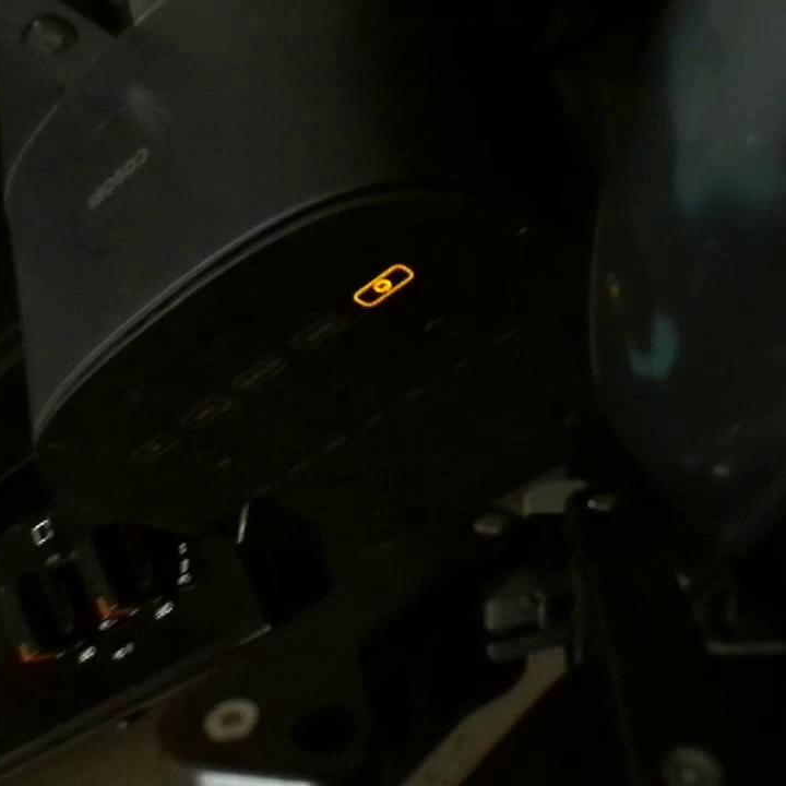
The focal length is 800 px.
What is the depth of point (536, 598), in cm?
12.1
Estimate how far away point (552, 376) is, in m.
0.372
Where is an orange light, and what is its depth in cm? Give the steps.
Location: (382, 286)
Opposite edges: (359, 305), (409, 267)
Size in pixels = √((409 − 359)² + (305 − 267)²) = 63 px
Real size ≈ 2.4 cm
Depth = focal length × real size ÷ size in pixels = 800 × 2.4 ÷ 63 = 30.5 cm
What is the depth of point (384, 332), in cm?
30.8
